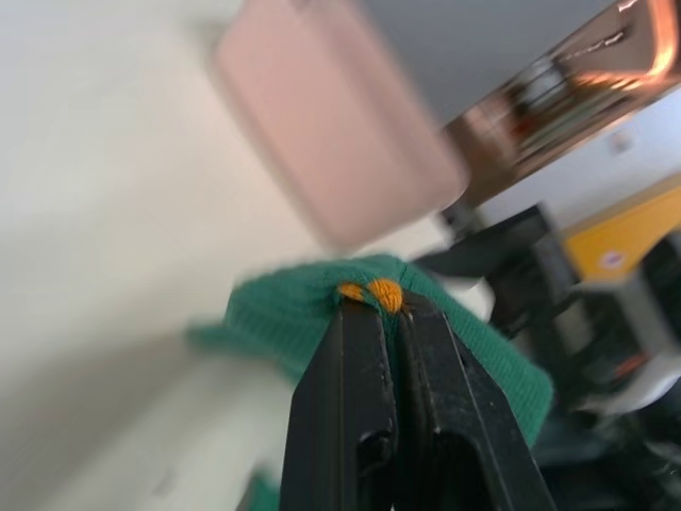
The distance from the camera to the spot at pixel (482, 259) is 20 cm.
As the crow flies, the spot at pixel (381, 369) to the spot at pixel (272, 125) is 31 cm.
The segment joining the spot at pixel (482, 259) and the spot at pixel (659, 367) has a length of 8 cm.
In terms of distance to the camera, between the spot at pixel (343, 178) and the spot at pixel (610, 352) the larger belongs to the spot at pixel (343, 178).
